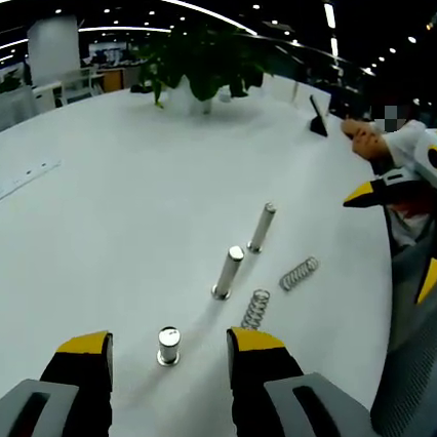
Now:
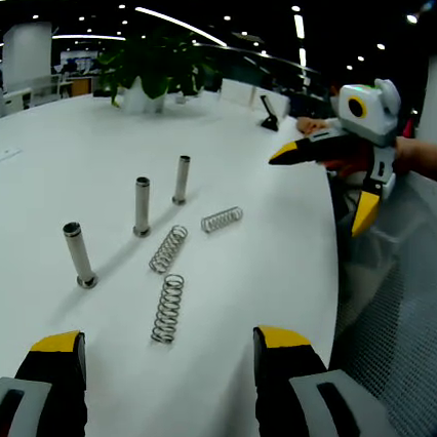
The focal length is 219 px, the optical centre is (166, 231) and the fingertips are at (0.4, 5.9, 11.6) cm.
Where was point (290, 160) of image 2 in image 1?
[365, 203]
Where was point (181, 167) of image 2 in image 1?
[264, 219]
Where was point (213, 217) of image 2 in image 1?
[291, 272]
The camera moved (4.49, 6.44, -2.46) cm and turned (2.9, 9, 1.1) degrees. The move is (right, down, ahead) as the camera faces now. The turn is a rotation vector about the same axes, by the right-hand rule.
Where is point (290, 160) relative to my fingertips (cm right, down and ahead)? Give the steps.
Match in image 1: (365, 203)
Lens distortion: noticeable, but triangulation still works here
Without the rotation = (365, 203) rotated by (-2.9, -9, -1.1) degrees = (308, 214)
Shift in y = 214 - 160 = 54 px
Pixels from centre = 214 - 231 = -17 px
Depth = (focal length * move down - pixels from centre * move ahead) / shift = (219 * 6.44 - (-17) * (-2.46)) / 54 = (1410.36 - 41.82) / 54 = 1368.54 / 54 = 25.3 cm
Right of the camera ~ 17.1 cm
Down from the camera ~ -9.8 cm
From the fingertips = (right, down, depth) - fingertips = (17.1, -9.8, 25.3) - (0.4, 5.9, 11.6) = (16.7, -15.7, 13.7) cm
Between the fingers? no
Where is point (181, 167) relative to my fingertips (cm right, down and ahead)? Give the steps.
Match in image 1: (264, 219)
Lens distortion: small
Without the rotation = (264, 219) rotated by (-2.9, -9, -1.1) degrees = (225, 229)
Shift in y = 229 - 167 = 62 px
Pixels from centre = 229 - 231 = -2 px
Depth = (focal length * move down - pixels from centre * move ahead) / shift = (219 * 6.44 - (-2) * (-2.46)) / 62 = (1410.36 - 4.92) / 62 = 1405.44 / 62 = 22.7 cm
Right of the camera ~ 1.6 cm
Down from the camera ~ -6.9 cm
From the fingertips = (right, down, depth) - fingertips = (1.6, -6.9, 22.7) - (0.4, 5.9, 11.6) = (1.2, -12.8, 11.1) cm
Between the fingers? no
